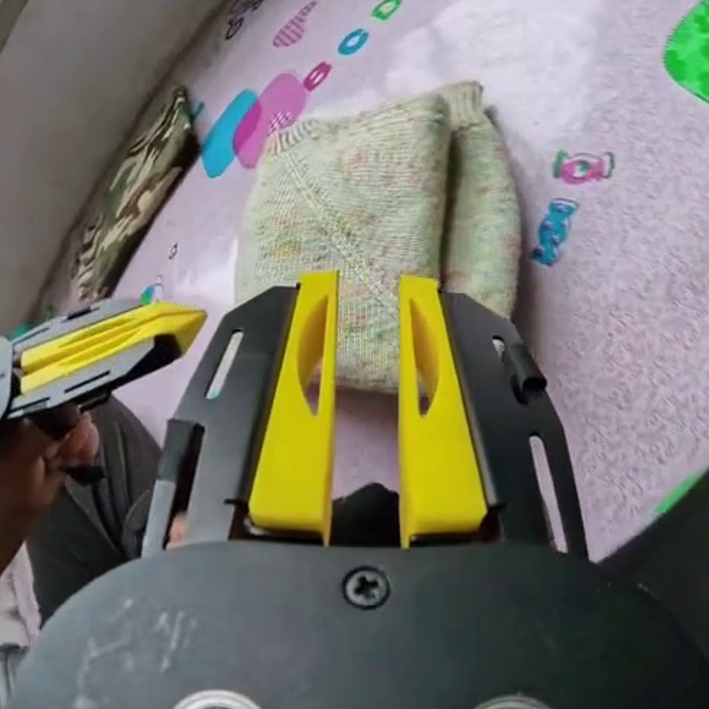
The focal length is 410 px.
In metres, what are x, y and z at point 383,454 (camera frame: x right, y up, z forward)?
(0.024, -0.087, 0.352)

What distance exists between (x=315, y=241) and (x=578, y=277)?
21.4 centimetres

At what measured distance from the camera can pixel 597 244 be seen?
0.27 metres

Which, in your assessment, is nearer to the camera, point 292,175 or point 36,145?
point 292,175

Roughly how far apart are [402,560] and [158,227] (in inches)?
33.85

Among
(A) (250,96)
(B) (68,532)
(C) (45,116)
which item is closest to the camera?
(B) (68,532)

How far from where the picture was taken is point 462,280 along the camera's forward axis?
0.28 metres

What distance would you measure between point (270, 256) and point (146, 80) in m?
1.09

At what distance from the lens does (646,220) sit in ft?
0.80

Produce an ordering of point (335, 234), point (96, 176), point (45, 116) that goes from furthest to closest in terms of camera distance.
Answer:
point (96, 176), point (45, 116), point (335, 234)

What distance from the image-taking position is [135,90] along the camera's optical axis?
3.138 ft

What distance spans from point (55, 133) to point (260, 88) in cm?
86.6

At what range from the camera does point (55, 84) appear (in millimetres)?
810

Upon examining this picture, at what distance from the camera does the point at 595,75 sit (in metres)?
0.27

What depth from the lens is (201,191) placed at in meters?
0.66

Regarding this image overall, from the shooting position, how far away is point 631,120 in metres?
0.25

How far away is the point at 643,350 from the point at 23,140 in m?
1.54

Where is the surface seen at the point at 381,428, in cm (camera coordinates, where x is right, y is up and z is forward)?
(2.4, -6.5, 35.6)

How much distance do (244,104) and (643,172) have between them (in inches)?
25.96

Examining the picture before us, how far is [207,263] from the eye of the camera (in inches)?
23.85

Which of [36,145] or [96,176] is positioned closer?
[36,145]

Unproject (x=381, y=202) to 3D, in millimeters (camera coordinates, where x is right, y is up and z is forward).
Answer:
(21, 118, 300)
